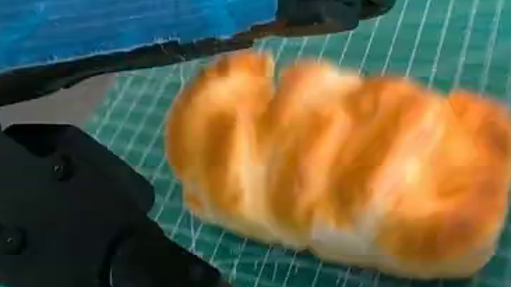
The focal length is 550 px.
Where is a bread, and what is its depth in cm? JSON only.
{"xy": [384, 173], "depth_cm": 15.2}
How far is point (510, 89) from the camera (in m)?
0.20
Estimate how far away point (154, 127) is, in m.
0.24
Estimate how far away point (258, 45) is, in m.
0.24
